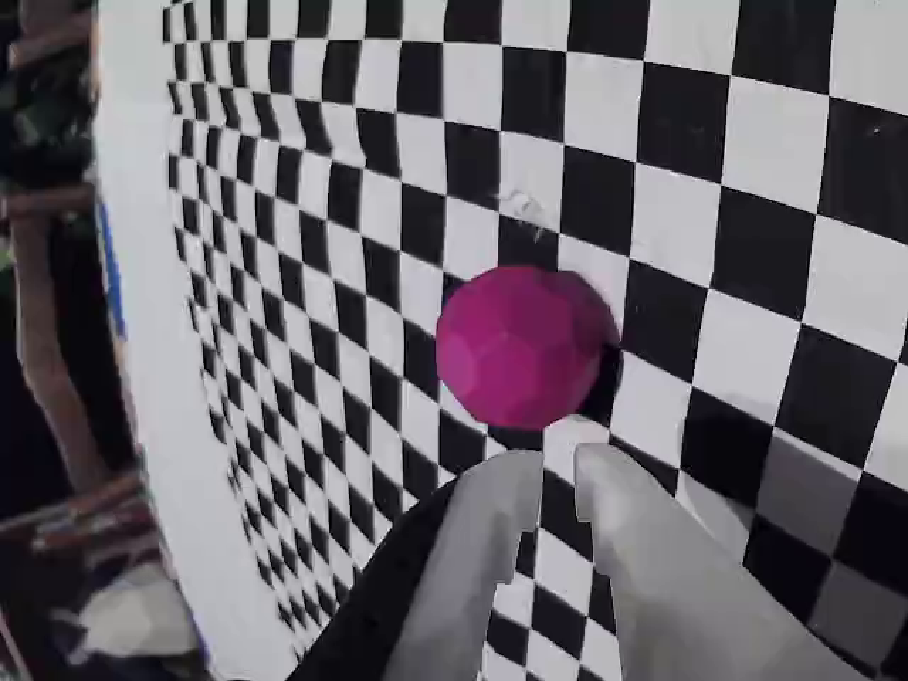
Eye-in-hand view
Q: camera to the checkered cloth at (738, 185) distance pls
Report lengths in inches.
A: about 5.1 in
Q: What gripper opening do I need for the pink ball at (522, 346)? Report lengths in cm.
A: about 3.9 cm
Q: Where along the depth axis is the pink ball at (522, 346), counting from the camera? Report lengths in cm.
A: about 14.5 cm
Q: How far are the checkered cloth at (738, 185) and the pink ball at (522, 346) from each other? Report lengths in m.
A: about 0.050 m
